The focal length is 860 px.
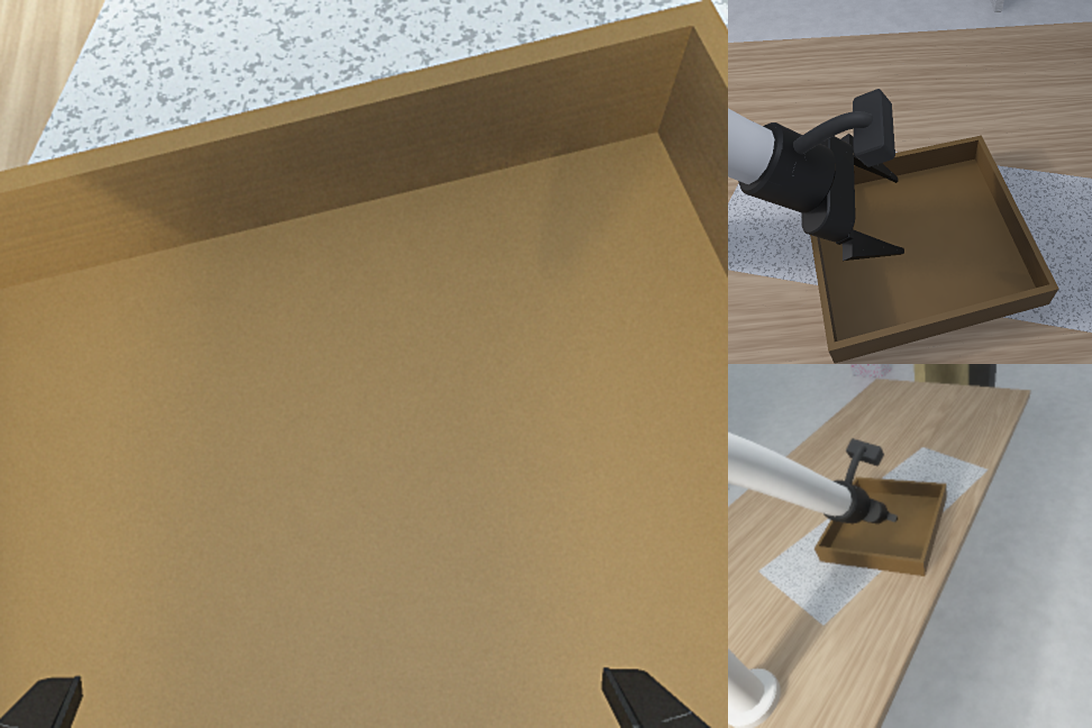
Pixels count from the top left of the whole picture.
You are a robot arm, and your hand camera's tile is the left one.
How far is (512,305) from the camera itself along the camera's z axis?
244mm

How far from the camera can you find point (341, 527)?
0.724ft

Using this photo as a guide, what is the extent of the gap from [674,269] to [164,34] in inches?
7.60

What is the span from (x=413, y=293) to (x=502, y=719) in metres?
0.11

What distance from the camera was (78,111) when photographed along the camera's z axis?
11.59 inches

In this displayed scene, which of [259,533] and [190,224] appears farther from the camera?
[190,224]

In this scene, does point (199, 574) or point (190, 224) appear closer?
point (199, 574)

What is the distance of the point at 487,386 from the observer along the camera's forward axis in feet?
0.77

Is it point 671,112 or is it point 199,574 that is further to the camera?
point 671,112

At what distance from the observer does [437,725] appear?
0.20 m

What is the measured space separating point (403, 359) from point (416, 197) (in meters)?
0.06

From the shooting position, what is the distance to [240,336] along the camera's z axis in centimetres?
24.7

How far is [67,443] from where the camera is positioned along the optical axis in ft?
0.78

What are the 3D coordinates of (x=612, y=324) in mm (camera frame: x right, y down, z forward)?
(68, -11, 239)

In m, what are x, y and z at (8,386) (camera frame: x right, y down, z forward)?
(-0.104, 0.006, 0.247)

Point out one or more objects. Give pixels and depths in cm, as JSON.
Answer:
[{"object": "tray", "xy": [340, 408], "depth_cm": 23.5}]

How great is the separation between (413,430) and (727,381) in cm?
8.2

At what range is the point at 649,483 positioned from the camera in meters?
0.22
